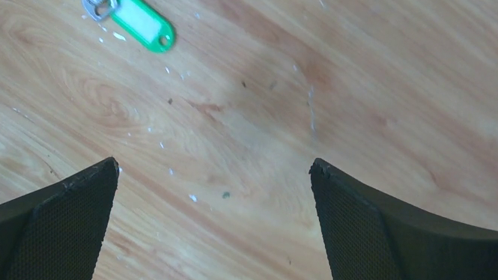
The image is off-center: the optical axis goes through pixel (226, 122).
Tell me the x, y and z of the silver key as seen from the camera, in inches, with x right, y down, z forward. (-3.2, -3.0, 8.0)
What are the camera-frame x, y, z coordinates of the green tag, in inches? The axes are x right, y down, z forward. (-2.3, -2.6, 8.0)
